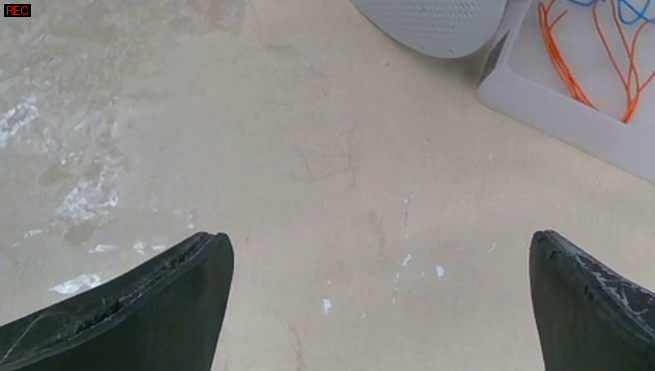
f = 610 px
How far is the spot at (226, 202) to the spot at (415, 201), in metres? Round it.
0.11 m

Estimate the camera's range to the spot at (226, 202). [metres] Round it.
0.37 m

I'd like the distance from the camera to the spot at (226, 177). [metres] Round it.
0.37 m

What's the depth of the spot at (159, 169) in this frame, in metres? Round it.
0.37 m

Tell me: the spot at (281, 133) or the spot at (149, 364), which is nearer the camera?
the spot at (149, 364)

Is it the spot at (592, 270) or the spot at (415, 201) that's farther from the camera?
the spot at (415, 201)

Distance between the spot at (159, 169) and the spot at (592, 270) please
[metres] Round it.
0.30 m

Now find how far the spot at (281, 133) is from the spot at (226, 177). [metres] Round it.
0.04 m

